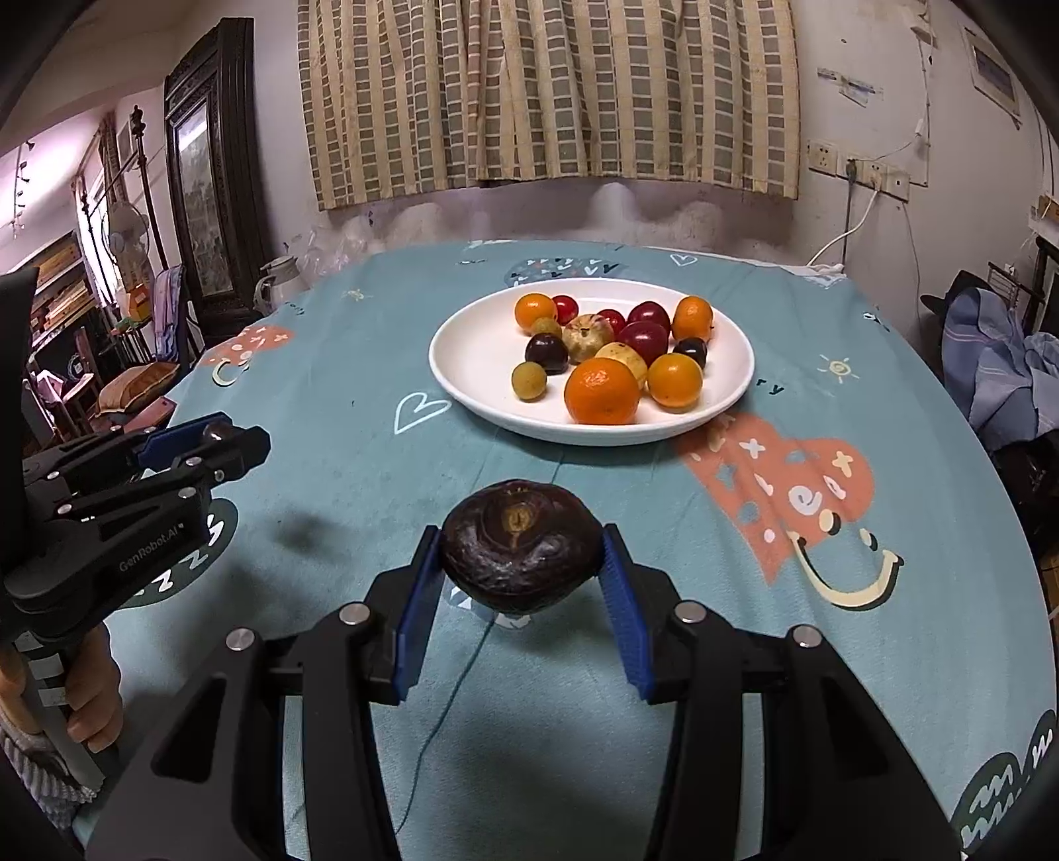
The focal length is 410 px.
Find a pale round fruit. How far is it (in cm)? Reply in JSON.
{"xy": [615, 351], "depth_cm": 26.4}
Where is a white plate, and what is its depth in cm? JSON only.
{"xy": [476, 351], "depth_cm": 34.7}
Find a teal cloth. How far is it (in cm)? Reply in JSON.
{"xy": [546, 760], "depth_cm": 11.6}
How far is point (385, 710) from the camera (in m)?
0.135
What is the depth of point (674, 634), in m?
0.070
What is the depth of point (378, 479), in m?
0.246
